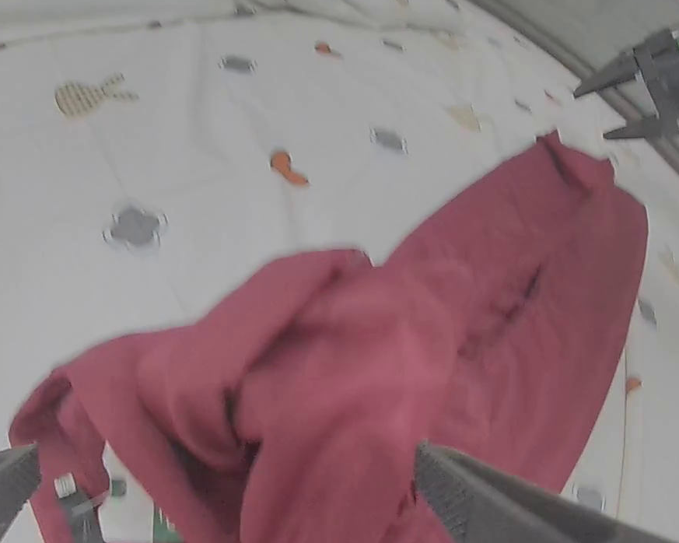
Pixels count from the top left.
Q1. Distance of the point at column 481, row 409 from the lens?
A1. 22 centimetres

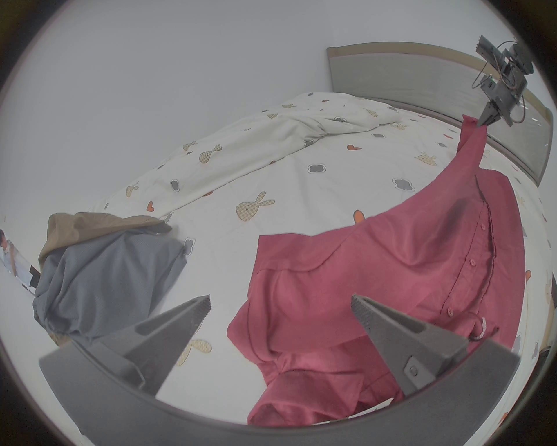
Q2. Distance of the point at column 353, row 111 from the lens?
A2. 41 centimetres

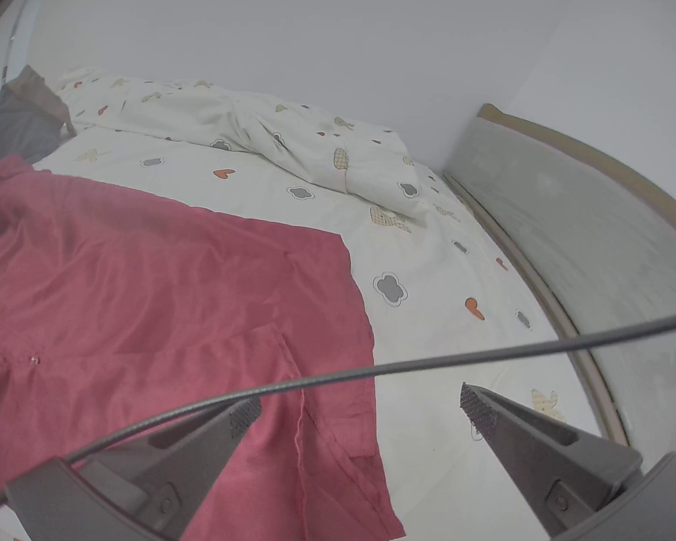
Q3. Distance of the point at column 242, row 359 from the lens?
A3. 15 centimetres

